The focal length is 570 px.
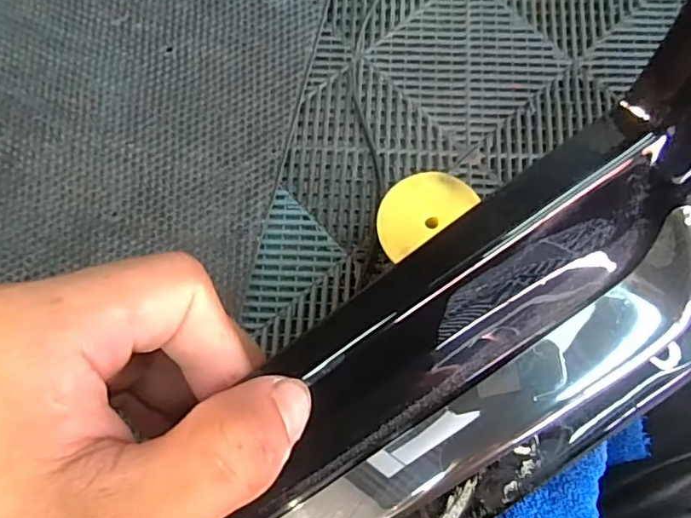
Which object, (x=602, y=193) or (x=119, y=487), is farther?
(x=602, y=193)

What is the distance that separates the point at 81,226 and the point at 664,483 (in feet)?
2.213

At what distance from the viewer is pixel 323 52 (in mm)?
775

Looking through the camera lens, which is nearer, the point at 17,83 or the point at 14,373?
the point at 14,373

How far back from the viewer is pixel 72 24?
0.794m

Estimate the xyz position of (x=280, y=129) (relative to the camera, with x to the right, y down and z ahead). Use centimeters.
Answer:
(-7.7, -15.6, 73.5)

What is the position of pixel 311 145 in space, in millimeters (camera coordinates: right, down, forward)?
(-40, -138, 732)

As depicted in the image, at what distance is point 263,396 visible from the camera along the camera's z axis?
5.40 inches

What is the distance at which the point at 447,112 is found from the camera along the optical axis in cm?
73.8

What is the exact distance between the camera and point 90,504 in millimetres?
116

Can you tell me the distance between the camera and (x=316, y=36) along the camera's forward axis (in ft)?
2.546

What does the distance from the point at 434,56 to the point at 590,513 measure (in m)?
0.587

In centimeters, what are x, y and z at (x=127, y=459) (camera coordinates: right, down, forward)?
(-4.6, 4.3, 12.2)

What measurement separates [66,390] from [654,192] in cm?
16.2

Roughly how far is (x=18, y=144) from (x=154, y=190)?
0.179 m

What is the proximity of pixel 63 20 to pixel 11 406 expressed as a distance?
81.2 centimetres

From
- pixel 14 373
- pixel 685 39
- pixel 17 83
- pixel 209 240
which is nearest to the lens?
pixel 14 373

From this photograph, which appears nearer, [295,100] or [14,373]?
[14,373]

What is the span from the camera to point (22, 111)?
2.494 feet

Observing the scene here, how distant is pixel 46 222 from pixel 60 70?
0.664 ft

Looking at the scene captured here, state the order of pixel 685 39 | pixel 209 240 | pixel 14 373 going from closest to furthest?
1. pixel 14 373
2. pixel 685 39
3. pixel 209 240

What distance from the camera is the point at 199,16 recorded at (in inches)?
30.92

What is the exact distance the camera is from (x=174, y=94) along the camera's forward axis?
75.1 centimetres
